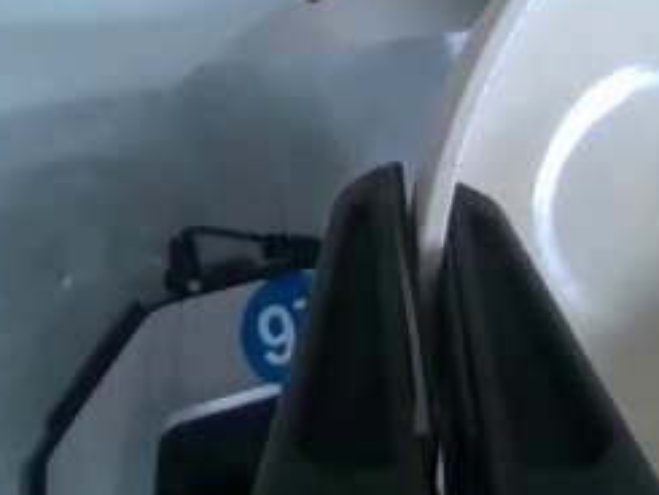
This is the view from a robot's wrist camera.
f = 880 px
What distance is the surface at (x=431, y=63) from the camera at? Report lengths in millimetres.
1024 millimetres
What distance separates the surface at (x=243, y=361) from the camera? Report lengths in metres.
0.683 metres
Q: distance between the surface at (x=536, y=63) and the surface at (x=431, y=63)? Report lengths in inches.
36.1 inches
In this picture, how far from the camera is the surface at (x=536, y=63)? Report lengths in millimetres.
132 millimetres
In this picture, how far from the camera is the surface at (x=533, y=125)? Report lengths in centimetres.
14.3 centimetres
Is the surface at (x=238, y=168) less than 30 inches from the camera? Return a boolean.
false
